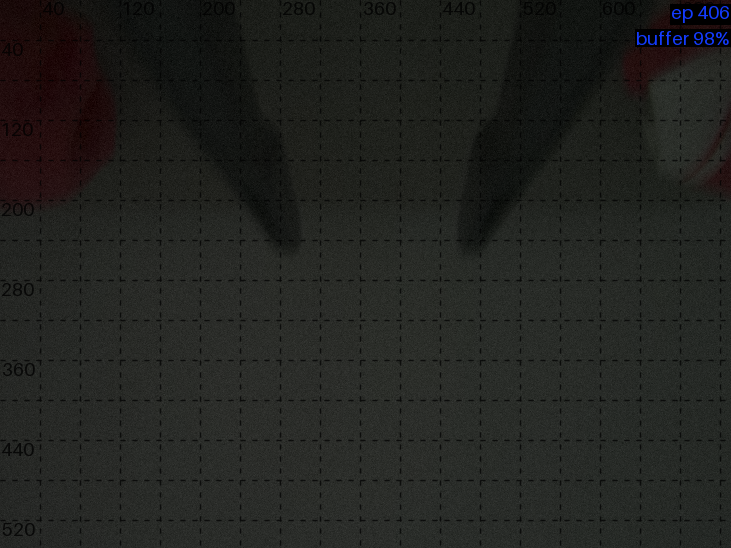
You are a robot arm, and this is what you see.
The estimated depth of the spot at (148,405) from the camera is 62.6 cm.
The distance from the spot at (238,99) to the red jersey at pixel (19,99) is 25.3 cm.
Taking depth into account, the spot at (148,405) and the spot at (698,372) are 77.1 cm apart.
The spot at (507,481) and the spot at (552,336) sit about 19.1 cm from each other.
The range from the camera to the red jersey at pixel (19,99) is 23.3 cm.
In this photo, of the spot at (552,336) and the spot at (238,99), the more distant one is the spot at (552,336).
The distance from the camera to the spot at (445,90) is 27.5 cm.
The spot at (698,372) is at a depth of 46.4 cm.
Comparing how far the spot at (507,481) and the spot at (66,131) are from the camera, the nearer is the spot at (66,131).
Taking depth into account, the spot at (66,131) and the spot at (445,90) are 25.4 cm apart.
